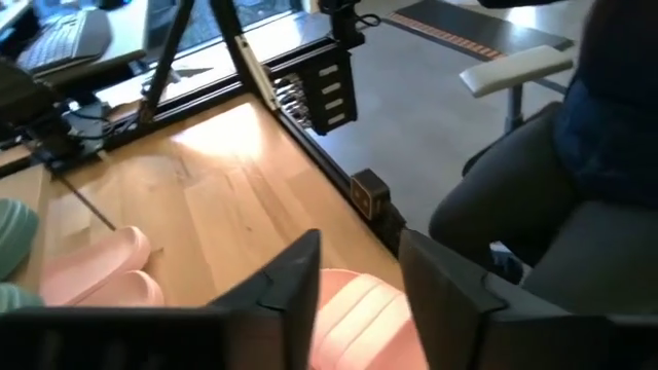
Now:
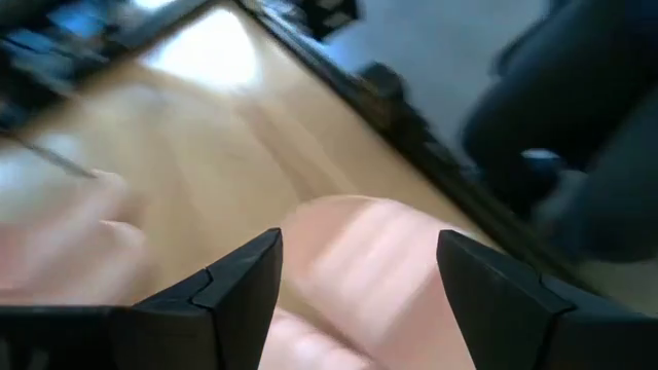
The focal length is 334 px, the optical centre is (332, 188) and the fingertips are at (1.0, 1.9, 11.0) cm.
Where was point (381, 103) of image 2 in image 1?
[369, 200]
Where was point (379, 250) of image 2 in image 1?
[359, 312]
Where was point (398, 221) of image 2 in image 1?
[374, 291]
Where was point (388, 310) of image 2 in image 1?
[364, 357]
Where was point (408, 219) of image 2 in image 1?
[381, 290]
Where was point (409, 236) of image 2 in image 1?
[382, 303]
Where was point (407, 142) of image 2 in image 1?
[386, 231]
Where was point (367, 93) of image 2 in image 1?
[359, 190]
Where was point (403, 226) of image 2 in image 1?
[378, 295]
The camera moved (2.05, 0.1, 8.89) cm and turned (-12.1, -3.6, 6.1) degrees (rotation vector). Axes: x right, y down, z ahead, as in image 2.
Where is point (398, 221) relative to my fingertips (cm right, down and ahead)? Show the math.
In image 1: (374, 291)
Lens distortion: small
Corrected for the turn = (374, 291) rotated by (12.1, 3.6, -6.1) degrees = (400, 212)
Disparity in y = 212 − 221 = -9 px, too small to triangulate
Depth by eye ≈ 23.6 cm
Right of the camera = (x − centre x) × depth ÷ focal length = (398 − 332) × 23.6 ÷ 334 = 4.7 cm
Down from the camera = (y − centre y) × depth ÷ focal length = (221 − 188) × 23.6 ÷ 334 = 2.3 cm
From the fingertips = (right, down, depth) − fingertips = (4.7, 2.3, 23.6) − (1.0, 1.9, 11.0) = (3.7, 0.4, 12.6) cm
Is that point where the fingertips would close? no
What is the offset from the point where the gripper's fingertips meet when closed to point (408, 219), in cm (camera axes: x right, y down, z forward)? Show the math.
In image 1: (381, 290)
Lens distortion: small
Corrected for the turn = (381, 290) rotated by (12.1, 3.6, -6.1) degrees = (407, 211)
Disparity in y = 211 − 219 = -8 px, too small to triangulate
Depth by eye ≈ 23.5 cm
Right of the camera = (x − centre x) × depth ÷ focal length = (408 − 332) × 23.5 ÷ 334 = 5.3 cm
Down from the camera = (y − centre y) × depth ÷ focal length = (219 − 188) × 23.5 ÷ 334 = 2.2 cm
From the fingertips = (right, down, depth) − fingertips = (5.3, 2.2, 23.5) − (1.0, 1.9, 11.0) = (4.3, 0.3, 12.5) cm
Is that point where the fingertips would close? no
